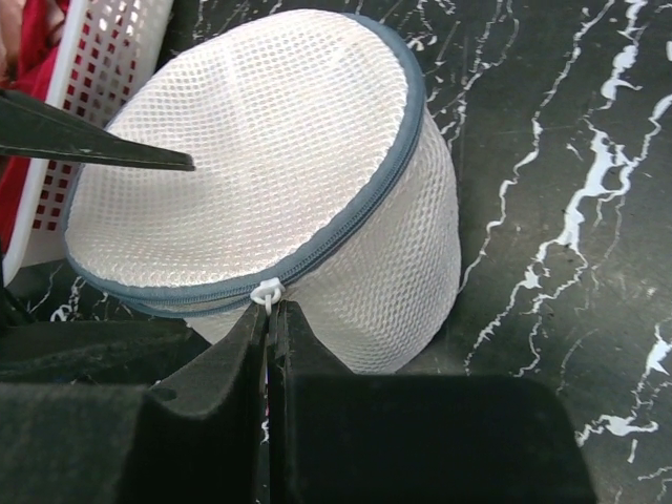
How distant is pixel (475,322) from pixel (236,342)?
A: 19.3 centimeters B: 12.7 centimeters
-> A
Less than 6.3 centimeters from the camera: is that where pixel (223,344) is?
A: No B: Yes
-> A
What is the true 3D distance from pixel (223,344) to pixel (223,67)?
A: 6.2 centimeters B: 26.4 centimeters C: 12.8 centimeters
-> C
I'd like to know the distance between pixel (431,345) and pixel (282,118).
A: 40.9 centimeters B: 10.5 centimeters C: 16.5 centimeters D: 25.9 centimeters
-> C
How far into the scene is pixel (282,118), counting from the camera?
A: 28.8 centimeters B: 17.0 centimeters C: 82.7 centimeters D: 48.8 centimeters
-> B
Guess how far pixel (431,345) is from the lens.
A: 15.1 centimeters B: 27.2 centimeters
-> B
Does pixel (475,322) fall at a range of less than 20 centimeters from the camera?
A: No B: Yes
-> A
